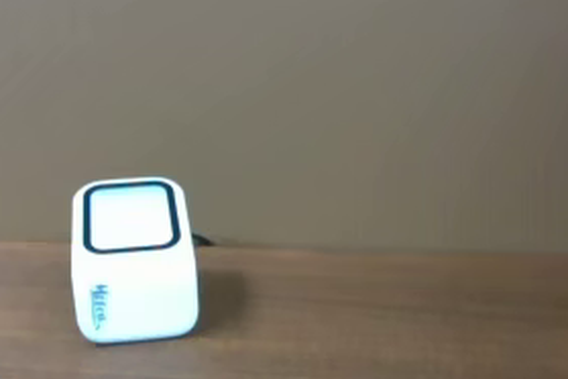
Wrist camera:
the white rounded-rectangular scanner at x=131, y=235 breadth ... 8.8 cm.
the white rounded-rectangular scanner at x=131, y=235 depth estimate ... 49.9 cm.
